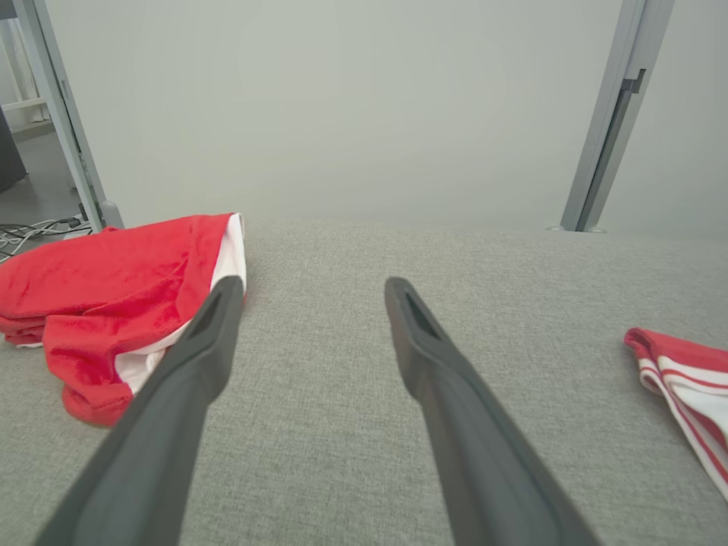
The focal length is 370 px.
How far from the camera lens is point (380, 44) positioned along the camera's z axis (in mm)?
578

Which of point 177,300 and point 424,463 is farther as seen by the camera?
point 177,300

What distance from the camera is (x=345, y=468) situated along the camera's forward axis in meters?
0.182

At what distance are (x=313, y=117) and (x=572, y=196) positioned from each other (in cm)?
47.1

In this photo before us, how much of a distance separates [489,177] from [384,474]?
1.938 feet

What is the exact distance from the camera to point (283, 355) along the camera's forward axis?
240mm

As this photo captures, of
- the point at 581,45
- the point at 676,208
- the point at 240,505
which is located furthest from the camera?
the point at 676,208

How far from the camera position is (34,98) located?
2.381m

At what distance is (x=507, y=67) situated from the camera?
1.892 ft

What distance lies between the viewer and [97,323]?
9.21 inches

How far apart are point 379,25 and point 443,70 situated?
4.80 inches

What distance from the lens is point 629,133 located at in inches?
24.08

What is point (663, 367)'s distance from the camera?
213 millimetres

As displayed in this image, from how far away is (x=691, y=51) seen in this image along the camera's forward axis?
54.3cm

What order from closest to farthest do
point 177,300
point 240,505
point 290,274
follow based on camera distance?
point 240,505, point 177,300, point 290,274

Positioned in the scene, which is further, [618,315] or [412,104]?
[412,104]

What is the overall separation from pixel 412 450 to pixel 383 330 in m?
0.088

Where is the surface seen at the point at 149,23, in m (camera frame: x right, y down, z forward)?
(-0.376, -0.439, 0.592)

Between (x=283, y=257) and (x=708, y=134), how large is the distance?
2.245 feet

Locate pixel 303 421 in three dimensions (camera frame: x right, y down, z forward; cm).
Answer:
(-3.3, 8.2, 20.2)

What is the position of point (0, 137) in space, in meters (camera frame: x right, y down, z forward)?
(-1.552, -0.581, 1.366)

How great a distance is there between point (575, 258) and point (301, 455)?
0.975 ft

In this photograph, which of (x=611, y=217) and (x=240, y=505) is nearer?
(x=240, y=505)
